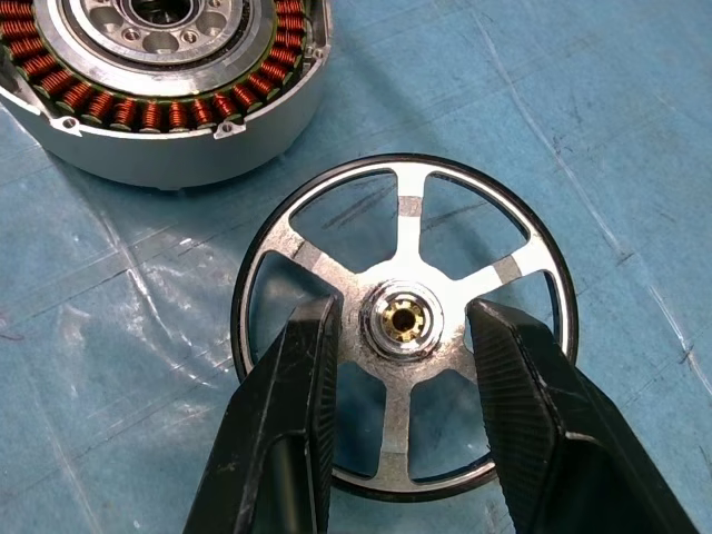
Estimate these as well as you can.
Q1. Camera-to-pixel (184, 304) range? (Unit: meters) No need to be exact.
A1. 0.12

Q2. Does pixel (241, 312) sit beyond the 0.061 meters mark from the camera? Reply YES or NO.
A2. YES.

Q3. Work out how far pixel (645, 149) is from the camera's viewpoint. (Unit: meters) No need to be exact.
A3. 0.17

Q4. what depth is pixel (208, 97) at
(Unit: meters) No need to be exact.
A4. 0.11

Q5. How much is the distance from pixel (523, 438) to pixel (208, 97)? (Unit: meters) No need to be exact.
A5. 0.10

